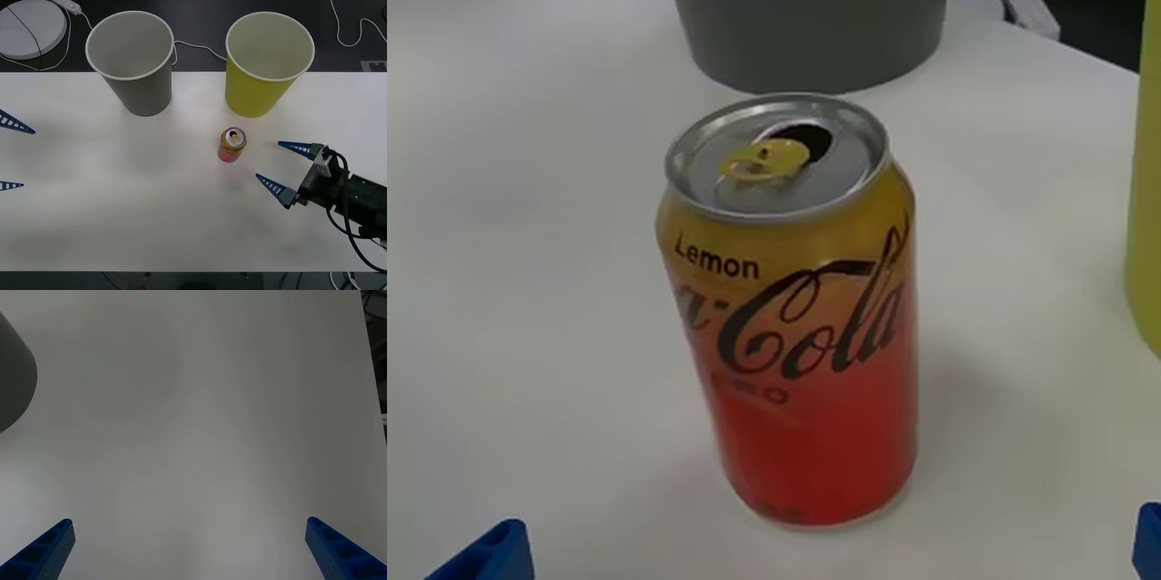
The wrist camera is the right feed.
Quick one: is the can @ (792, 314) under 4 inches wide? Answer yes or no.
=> yes
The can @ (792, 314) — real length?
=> It measures roughly 12.9 centimetres.
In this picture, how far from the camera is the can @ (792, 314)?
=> Approximately 19.3 centimetres.
